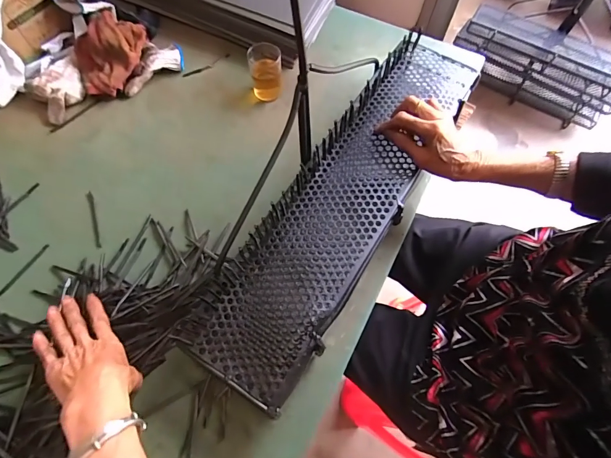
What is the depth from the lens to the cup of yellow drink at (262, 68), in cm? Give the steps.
Edges: (263, 42), (265, 102)
True span across the line of sight ≈ 11.0 cm
Span in the image = √((265 - 263)² + (102 - 42)²) = 60 px
Focal length ≈ 350 px
Depth = focal length · true span / span in the image = 350 · 11.0 / 60 = 64.2 cm
